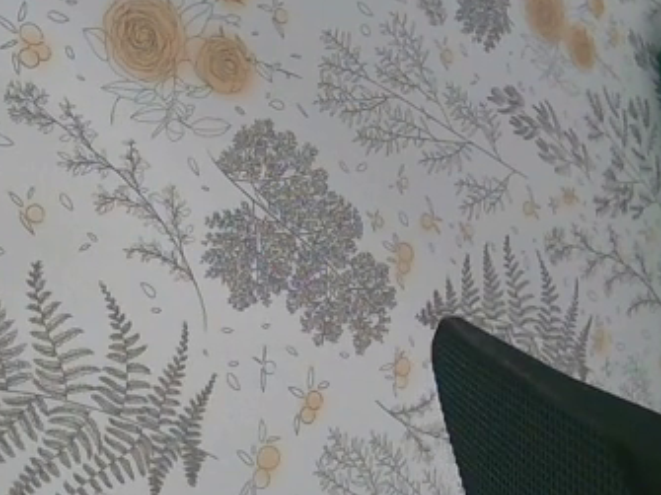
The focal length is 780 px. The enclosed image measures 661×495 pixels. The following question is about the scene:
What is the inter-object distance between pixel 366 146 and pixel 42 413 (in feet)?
0.688

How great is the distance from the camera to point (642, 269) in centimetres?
56.8

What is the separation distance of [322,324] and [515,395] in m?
0.269

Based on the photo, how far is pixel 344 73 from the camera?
399mm

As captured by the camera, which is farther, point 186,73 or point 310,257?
point 310,257

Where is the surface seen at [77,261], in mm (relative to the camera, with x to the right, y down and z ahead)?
(-102, 6, 302)

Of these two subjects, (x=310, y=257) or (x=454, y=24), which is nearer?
(x=310, y=257)

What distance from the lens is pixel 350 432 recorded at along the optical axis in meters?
0.391

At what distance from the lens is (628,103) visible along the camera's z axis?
56.7 cm

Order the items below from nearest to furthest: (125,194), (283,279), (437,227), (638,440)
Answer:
1. (638,440)
2. (125,194)
3. (283,279)
4. (437,227)

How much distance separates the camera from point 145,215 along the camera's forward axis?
0.323 meters

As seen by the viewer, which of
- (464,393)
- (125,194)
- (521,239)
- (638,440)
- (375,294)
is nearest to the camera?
(638,440)

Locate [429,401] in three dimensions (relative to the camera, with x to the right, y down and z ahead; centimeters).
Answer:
(5.2, 8.2, 42.8)

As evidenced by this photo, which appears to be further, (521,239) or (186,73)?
(521,239)

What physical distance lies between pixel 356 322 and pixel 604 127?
0.837ft

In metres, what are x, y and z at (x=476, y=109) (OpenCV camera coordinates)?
(0.083, -0.080, 0.464)

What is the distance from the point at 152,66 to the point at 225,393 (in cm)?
14.8

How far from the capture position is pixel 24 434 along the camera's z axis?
28.5 centimetres

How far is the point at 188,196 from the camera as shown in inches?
13.28

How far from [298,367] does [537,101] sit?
24.2cm

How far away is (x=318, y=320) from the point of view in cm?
38.1

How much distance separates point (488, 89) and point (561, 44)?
83 mm

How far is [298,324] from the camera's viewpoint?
1.226 feet
